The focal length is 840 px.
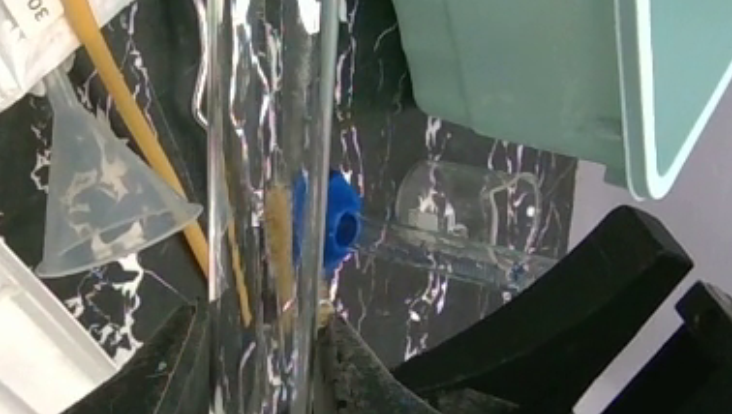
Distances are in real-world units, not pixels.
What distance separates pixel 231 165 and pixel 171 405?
4.6cm

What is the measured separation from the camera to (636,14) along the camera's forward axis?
14.14 inches

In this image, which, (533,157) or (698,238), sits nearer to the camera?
(533,157)

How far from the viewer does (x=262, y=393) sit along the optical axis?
0.451 ft

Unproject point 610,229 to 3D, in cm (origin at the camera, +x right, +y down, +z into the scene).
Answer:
(5.4, 0.5, 19.4)

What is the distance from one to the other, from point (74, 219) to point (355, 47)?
7.54 inches

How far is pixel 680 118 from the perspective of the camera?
0.468m

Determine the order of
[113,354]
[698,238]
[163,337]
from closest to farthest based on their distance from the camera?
[163,337] < [113,354] < [698,238]

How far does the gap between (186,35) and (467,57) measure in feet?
0.526

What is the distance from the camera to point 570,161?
728 millimetres

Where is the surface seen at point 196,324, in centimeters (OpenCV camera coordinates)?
(-2.6, 1.8, 12.7)

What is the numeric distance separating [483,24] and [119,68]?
0.188 metres

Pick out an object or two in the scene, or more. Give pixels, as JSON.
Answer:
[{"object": "blue cap", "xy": [332, 219]}, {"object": "clear glass test tube", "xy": [270, 134]}, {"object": "clear funnel", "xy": [115, 198]}]

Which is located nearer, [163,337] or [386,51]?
[163,337]

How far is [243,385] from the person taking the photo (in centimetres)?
13.7

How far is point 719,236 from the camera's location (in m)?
0.725

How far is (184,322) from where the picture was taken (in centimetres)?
12.8

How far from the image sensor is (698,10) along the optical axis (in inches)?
21.48
